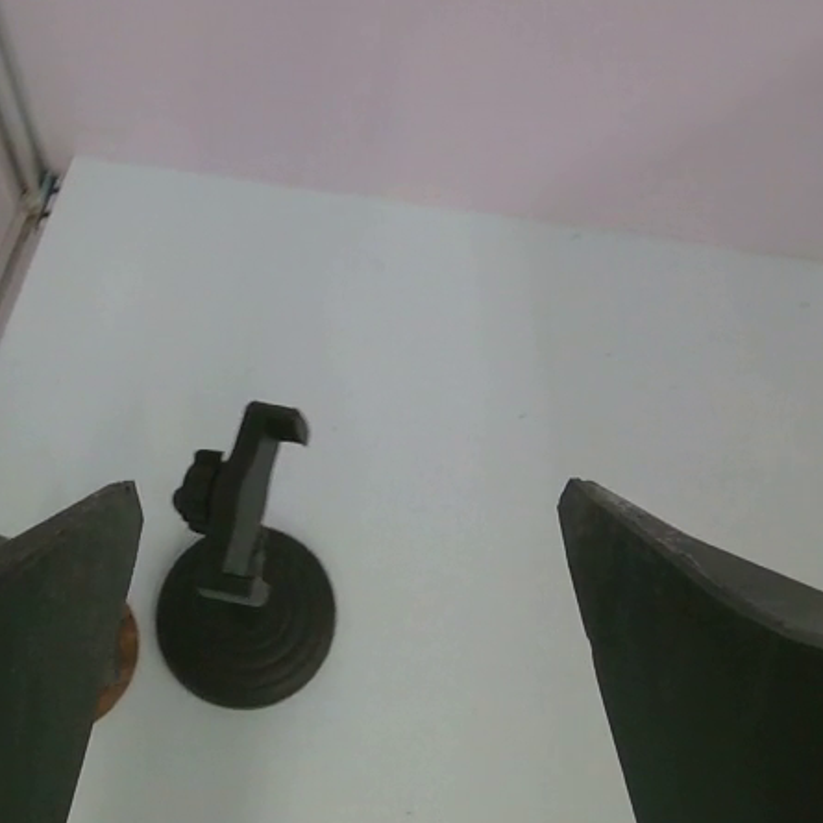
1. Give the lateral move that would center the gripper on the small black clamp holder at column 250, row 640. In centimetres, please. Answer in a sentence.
I need to move sideways to line up with the small black clamp holder at column 250, row 640, and the move is 6.2 cm to the left.
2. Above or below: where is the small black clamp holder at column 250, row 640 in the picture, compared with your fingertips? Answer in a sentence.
The small black clamp holder at column 250, row 640 appears below the fingertips in the picture.
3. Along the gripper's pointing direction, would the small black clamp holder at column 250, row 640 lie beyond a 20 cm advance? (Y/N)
N.
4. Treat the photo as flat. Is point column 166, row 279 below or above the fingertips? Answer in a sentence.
Point column 166, row 279 appears above the fingertips in the photo.
